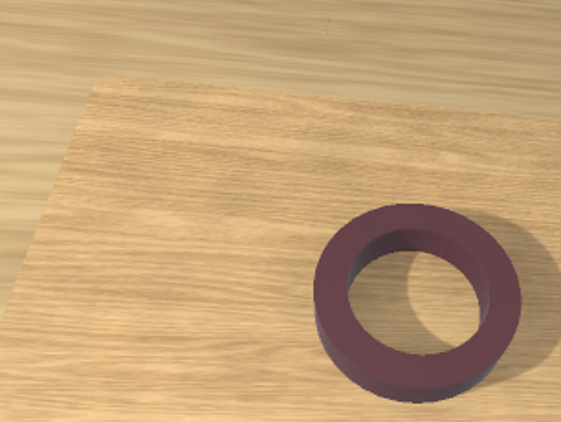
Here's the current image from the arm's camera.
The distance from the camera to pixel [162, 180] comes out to 0.37 m.
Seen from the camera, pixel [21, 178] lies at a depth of 0.38 m.
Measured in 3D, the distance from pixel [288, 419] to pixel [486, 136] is 0.23 m.
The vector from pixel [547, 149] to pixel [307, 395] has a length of 0.23 m.
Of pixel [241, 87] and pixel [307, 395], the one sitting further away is pixel [241, 87].
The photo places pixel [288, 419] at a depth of 0.28 m.
